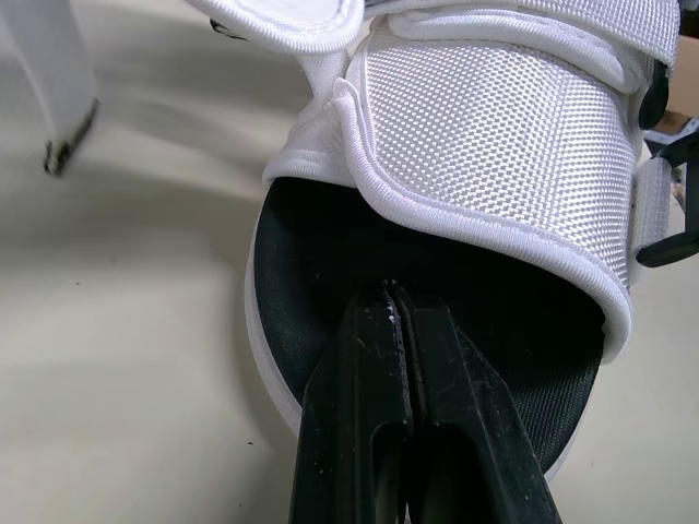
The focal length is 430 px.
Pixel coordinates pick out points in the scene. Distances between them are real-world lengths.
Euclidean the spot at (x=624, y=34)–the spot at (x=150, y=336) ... 5.3 inches
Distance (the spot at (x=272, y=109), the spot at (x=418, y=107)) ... 4.4 inches
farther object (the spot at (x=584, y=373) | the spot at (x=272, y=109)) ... the spot at (x=272, y=109)
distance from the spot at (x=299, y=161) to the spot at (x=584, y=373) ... 3.3 inches
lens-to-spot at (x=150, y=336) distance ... 4.3 inches
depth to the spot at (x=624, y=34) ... 3.8 inches
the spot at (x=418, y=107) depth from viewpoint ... 3.7 inches
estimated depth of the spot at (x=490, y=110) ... 3.6 inches
